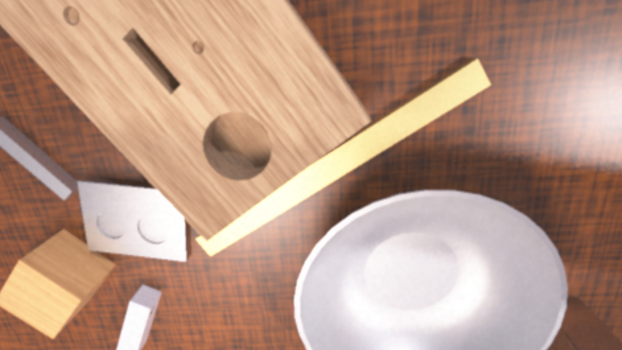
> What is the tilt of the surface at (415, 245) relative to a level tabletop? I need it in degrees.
0 deg
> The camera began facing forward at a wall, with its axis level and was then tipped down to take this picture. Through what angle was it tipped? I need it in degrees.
72 deg
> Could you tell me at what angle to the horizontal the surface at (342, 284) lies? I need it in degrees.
35 deg
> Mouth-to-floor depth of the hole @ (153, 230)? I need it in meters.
0.003m
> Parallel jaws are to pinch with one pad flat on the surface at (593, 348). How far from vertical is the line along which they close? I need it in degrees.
90 deg
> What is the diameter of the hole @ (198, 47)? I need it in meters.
0.006m
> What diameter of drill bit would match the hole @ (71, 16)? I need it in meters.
0.009m
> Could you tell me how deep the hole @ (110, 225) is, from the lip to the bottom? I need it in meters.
0.003m
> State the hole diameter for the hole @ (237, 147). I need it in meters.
0.038m
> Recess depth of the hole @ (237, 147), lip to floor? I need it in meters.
0.023m
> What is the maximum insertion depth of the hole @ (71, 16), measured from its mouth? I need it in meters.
0.005m
